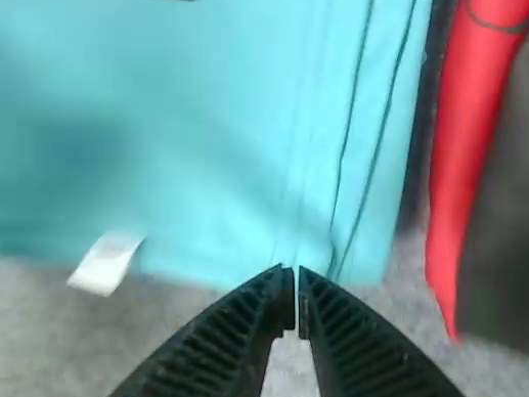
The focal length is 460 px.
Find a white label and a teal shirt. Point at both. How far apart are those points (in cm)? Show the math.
White label: at (100, 272), depth: about 18.4 cm
Teal shirt: at (226, 121), depth: about 15.7 cm
Offset in the image plane: about 7.7 cm
Depth offset = 18.4 - 15.7 = 2.7 cm
Total distance = sqrt(offset in the image plane^2 + depth offset^2) = sqrt(7.7^2 + 2.7^2) = 8.2 cm
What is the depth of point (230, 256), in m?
0.174
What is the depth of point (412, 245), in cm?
17.3
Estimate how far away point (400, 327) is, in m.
0.189
